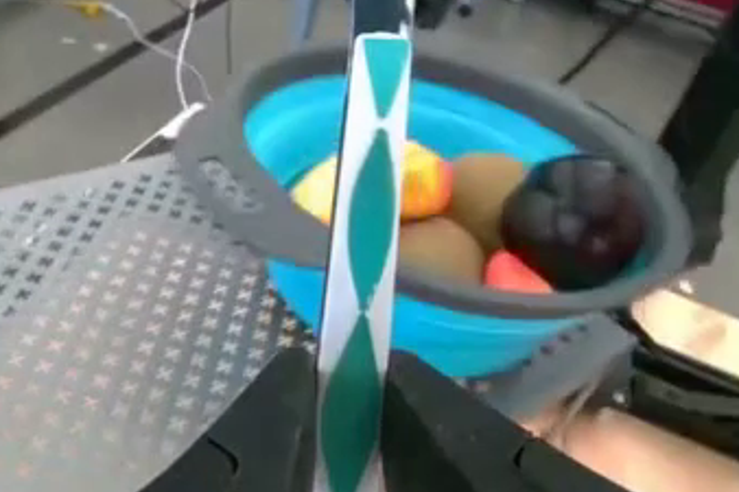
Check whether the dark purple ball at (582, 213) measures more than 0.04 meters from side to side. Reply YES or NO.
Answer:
YES
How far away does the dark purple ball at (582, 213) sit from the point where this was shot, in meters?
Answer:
approx. 0.275 meters
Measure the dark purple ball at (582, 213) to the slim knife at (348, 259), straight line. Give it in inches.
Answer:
approx. 8.2 inches
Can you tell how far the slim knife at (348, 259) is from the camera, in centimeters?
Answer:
approx. 9.8 centimeters
